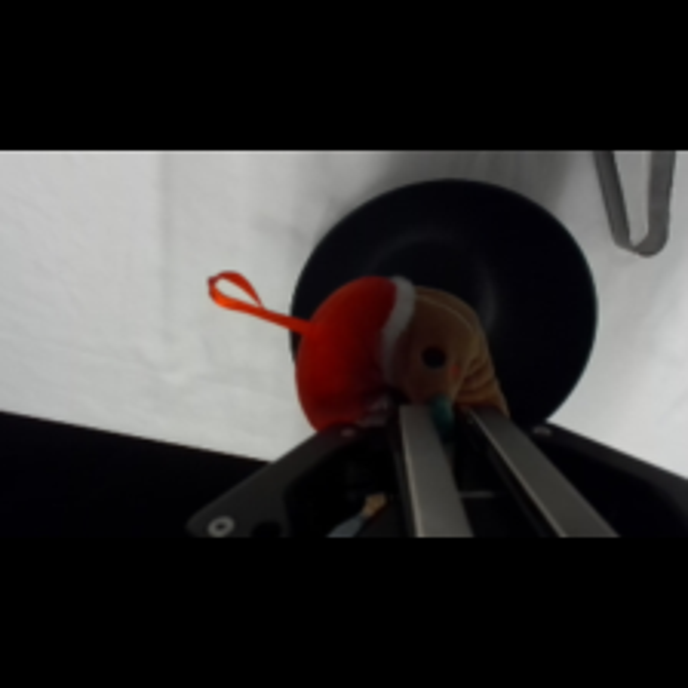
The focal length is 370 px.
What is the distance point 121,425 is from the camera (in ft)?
1.137

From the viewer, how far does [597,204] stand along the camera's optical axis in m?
0.235

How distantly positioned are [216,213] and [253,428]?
182 mm

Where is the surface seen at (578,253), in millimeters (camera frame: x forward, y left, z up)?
(190, -119, 49)

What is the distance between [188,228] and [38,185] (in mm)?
113

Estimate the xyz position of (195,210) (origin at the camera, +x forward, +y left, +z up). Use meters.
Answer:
(0.264, 0.107, 0.099)

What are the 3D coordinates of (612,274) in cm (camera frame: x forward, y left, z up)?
(25.1, -18.0, 5.0)

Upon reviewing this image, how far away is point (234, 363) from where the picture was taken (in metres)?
0.309

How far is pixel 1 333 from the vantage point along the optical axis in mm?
321

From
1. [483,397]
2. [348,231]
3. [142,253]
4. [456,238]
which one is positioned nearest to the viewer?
[483,397]

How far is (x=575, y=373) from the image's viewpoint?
0.216 metres

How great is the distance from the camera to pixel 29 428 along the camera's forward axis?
36.5 centimetres

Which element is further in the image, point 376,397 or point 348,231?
point 348,231

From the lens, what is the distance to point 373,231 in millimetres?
233

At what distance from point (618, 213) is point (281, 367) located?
0.255m

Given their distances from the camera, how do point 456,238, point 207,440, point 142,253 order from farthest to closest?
point 207,440
point 142,253
point 456,238

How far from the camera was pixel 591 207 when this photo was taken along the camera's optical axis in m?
0.237

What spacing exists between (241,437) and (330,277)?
183 mm

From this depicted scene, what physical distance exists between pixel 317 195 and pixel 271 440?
0.693 ft

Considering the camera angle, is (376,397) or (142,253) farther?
(142,253)

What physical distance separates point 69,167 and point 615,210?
1.201ft

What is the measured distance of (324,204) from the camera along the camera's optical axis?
9.97 inches

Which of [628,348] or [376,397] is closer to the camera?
[376,397]
